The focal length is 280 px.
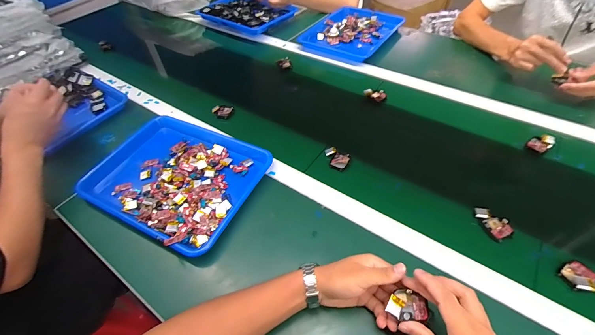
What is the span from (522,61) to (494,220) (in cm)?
43.5

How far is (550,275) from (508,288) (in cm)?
6.4

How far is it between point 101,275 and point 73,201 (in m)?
0.30

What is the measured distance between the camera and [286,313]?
1.214 ft

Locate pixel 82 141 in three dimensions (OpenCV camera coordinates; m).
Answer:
(-0.502, -0.060, 0.656)

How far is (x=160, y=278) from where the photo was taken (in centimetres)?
62.0

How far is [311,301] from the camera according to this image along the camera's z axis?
1.229 feet

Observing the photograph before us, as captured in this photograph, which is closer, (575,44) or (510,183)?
(575,44)

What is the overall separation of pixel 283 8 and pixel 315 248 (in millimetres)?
917

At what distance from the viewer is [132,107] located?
73.5 cm

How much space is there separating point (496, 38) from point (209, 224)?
870 mm

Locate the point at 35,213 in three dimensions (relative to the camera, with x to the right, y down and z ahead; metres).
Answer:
(-0.470, 0.083, 0.504)

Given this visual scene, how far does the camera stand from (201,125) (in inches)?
31.03

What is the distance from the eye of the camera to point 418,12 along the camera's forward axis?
2102mm

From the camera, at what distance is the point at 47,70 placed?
82.7 centimetres

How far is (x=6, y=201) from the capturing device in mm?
468

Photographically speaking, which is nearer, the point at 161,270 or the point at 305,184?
the point at 305,184

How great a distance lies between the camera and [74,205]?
0.57m

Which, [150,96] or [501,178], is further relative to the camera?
[501,178]

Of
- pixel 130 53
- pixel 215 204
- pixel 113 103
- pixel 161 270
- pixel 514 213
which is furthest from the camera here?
pixel 130 53

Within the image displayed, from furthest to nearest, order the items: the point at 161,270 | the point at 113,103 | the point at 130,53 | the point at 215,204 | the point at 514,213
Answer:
1. the point at 130,53
2. the point at 514,213
3. the point at 113,103
4. the point at 161,270
5. the point at 215,204

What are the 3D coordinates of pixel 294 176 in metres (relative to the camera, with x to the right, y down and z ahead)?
(-0.005, 0.019, 0.578)

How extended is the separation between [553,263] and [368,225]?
27.8 centimetres
